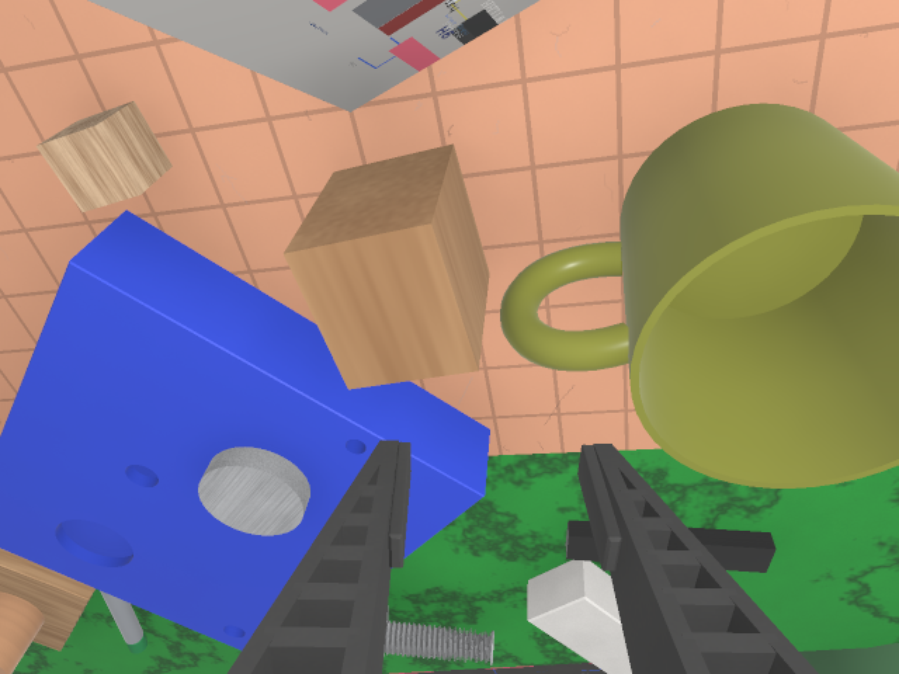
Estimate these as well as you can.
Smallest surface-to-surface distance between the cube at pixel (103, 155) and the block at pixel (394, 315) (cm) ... 5 centimeters
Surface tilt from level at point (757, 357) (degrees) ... 86°
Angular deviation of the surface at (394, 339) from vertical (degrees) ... 90°
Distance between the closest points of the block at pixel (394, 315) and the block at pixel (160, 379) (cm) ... 3 centimeters
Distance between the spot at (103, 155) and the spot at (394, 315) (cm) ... 9 centimeters
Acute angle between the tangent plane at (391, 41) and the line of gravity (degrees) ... 34°
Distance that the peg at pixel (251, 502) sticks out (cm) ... 1 centimeter
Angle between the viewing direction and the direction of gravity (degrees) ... 38°
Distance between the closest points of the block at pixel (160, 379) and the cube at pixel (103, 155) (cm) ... 1 centimeter
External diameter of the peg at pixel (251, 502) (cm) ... 4 centimeters
